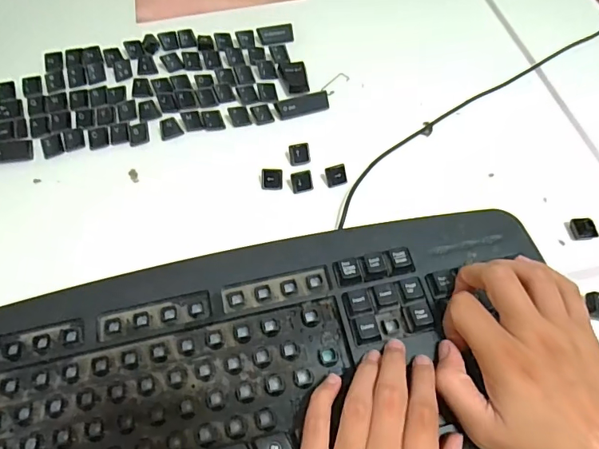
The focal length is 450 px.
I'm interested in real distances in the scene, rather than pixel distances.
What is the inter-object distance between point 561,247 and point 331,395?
223 millimetres

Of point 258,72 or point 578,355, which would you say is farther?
point 258,72

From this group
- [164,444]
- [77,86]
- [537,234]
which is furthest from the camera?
[77,86]

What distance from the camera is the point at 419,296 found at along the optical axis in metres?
0.31

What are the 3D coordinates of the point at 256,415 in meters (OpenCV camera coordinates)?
(-0.027, 0.121, 0.283)

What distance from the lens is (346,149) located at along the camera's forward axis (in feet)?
1.33

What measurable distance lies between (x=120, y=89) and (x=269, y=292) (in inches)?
10.11

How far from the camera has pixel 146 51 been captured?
459mm

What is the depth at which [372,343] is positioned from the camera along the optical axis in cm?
29.6

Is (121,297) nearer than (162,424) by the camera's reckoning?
No

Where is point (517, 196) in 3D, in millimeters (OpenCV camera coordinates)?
(184, -23, 378)

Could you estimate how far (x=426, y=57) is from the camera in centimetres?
46.2

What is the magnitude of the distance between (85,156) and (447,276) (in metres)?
0.32

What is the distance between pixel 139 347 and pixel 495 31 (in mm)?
469

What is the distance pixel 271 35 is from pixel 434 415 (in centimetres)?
38.9

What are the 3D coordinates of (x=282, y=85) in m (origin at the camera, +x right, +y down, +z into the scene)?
(-0.016, -0.133, 0.430)

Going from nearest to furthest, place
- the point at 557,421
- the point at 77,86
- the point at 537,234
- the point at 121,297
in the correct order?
the point at 557,421
the point at 121,297
the point at 537,234
the point at 77,86

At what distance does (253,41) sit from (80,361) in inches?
13.45

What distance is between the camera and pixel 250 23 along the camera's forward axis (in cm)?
47.1

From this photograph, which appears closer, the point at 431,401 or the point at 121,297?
the point at 431,401

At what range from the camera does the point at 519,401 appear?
250 mm

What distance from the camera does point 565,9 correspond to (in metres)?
0.50

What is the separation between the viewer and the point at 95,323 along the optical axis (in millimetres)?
304
